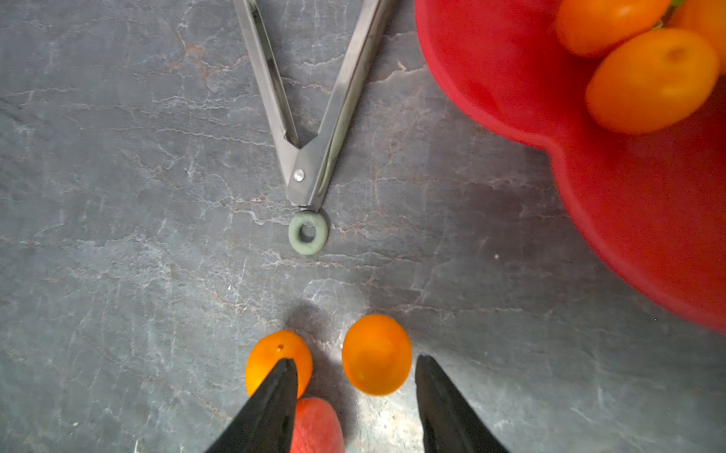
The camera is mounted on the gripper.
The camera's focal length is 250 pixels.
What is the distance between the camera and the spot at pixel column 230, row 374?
About 15.7 cm.
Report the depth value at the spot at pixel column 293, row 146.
About 13.4 cm.
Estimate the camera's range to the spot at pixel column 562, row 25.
About 10.7 cm.
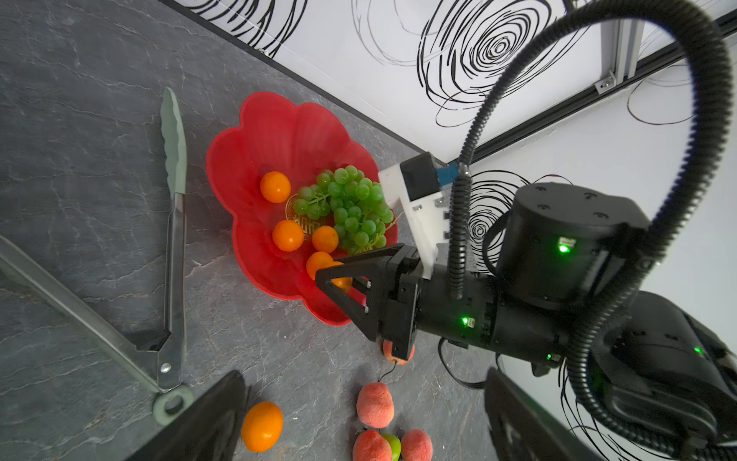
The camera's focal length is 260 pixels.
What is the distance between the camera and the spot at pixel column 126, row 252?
About 19.6 cm.
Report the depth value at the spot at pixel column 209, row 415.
About 7.5 cm.
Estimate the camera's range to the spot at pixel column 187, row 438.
About 6.6 cm.
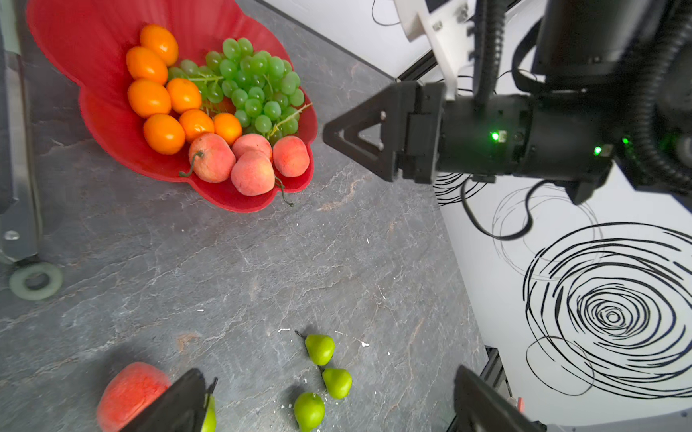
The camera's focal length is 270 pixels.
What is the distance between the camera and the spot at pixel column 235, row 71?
About 30.2 cm.
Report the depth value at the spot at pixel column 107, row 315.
About 18.9 cm.
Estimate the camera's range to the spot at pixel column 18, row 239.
About 15.7 cm.
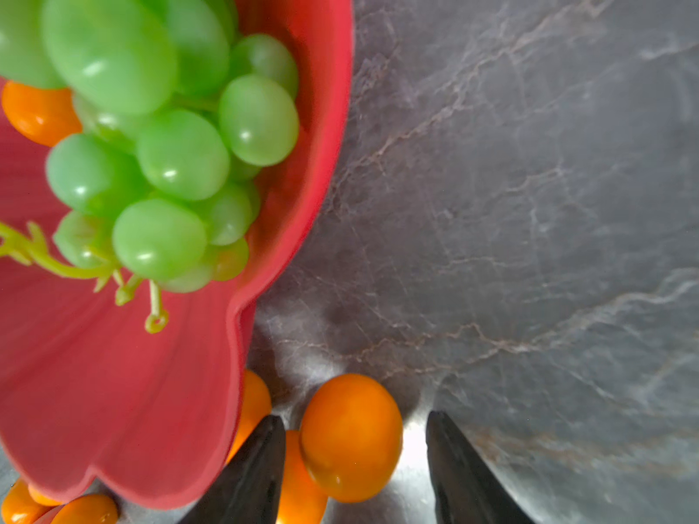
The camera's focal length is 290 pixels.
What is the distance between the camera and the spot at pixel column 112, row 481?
About 9.2 cm.
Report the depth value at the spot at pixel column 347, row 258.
About 10.7 cm.
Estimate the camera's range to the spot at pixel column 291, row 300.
About 12.0 cm.
